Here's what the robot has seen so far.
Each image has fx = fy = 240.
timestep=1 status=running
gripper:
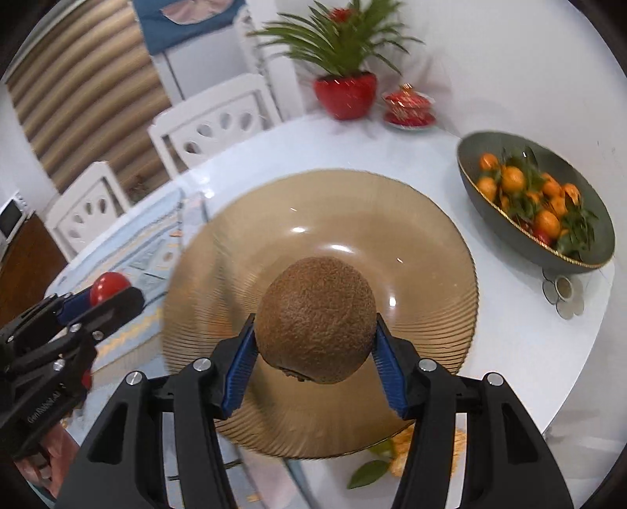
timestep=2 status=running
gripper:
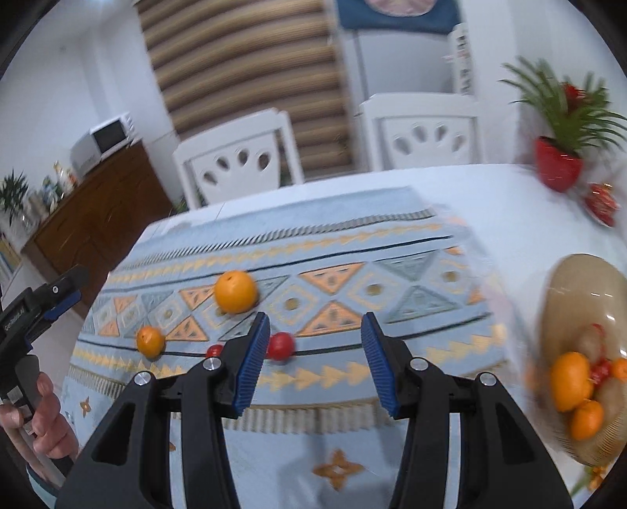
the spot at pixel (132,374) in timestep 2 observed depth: 24.8 cm
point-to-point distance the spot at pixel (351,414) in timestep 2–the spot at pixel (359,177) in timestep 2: 46.9 cm
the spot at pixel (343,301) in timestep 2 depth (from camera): 27.8 cm
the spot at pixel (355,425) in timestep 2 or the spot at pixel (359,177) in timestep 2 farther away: the spot at pixel (359,177) in timestep 2
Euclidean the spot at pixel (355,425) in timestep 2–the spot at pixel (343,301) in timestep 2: 14.1 cm
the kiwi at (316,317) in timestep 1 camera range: 8.7 cm
